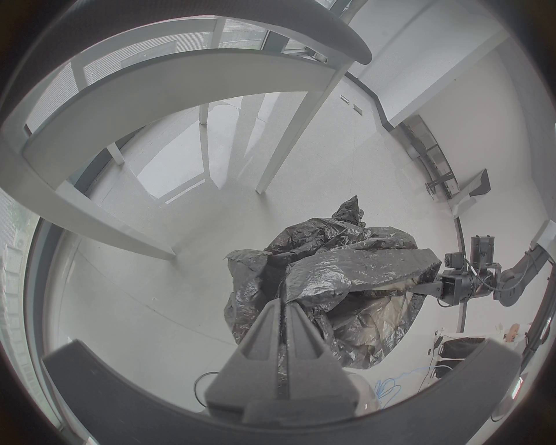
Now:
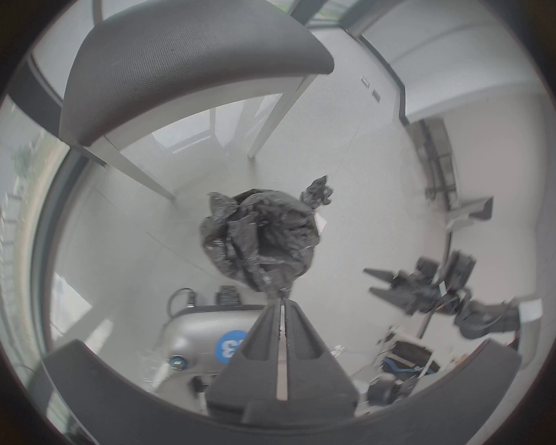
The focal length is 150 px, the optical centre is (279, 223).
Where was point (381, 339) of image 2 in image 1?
[431, 348]
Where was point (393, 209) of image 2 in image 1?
[407, 213]
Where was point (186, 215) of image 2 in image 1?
[194, 277]
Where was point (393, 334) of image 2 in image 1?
[440, 337]
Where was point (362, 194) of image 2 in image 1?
[379, 207]
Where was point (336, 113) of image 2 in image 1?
[330, 132]
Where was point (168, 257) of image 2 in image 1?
[181, 335]
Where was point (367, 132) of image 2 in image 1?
[361, 145]
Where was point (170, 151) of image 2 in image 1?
[162, 199]
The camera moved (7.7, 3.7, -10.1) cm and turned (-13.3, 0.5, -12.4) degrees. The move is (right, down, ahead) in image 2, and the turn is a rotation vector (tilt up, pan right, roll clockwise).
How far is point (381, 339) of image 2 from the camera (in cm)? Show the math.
Match in image 1: (431, 348)
Lens distortion: too large to triangulate
Depth by eye ≈ 105.4 cm
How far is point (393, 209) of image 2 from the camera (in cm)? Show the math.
Match in image 1: (407, 213)
Lens distortion: too large to triangulate
Depth by eye ≈ 99.8 cm
